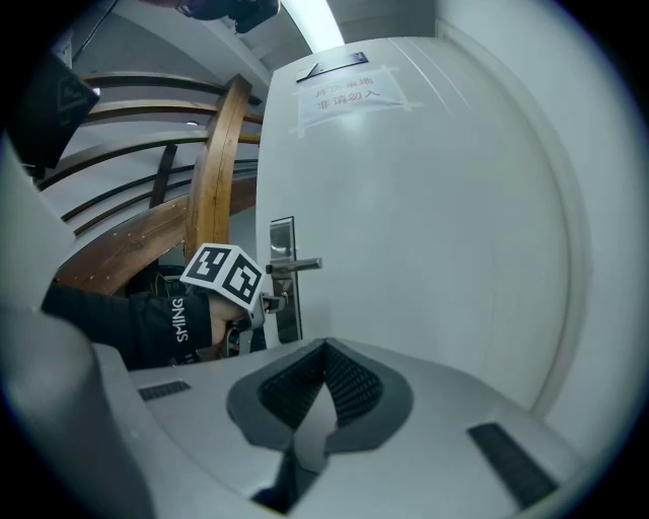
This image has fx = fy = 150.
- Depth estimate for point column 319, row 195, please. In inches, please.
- around 13.5 inches
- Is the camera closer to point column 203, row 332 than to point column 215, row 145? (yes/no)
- yes
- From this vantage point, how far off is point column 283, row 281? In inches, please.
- around 14.2 inches
